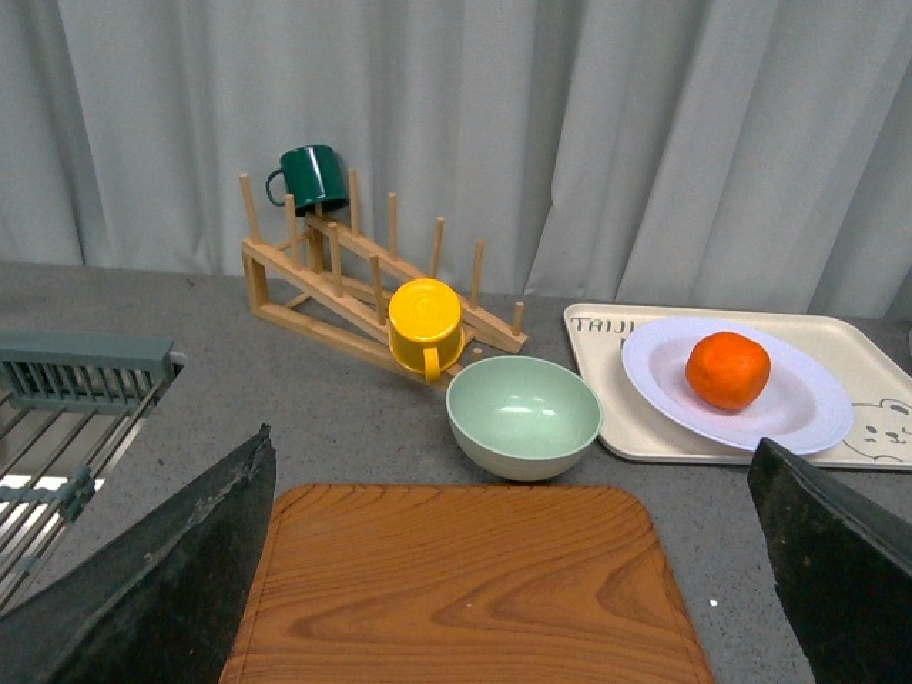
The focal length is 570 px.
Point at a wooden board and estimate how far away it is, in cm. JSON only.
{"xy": [385, 583], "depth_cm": 39.6}
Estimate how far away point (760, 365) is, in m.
0.549
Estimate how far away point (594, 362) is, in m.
0.657
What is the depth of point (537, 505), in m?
0.463
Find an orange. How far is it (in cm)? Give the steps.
Location: (730, 366)
Edges: (710, 404), (744, 336)
Apparent size = √((744 - 710)² + (404 - 336)²) = 76 px
Actual size ≈ 7.5 cm
Depth = focal length × actual size / apparent size = 570 × 7.5 / 76 = 56.2 cm
